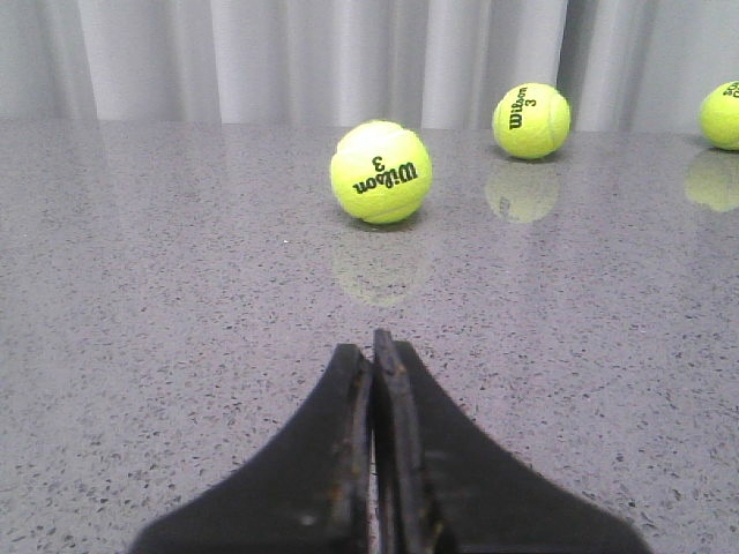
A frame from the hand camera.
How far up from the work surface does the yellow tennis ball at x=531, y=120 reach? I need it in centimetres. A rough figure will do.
It stands 7 cm high.
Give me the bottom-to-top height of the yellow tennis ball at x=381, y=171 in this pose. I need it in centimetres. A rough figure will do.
It stands 6 cm high.
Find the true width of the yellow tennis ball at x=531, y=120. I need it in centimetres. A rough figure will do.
roughly 7 cm
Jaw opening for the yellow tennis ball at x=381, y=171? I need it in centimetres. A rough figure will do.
The yellow tennis ball at x=381, y=171: about 6 cm.
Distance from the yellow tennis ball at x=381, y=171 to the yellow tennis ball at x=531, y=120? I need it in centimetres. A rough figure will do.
Somewhere around 19 cm.
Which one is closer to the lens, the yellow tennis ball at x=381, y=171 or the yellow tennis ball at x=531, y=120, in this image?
The yellow tennis ball at x=381, y=171 is the nearer one.
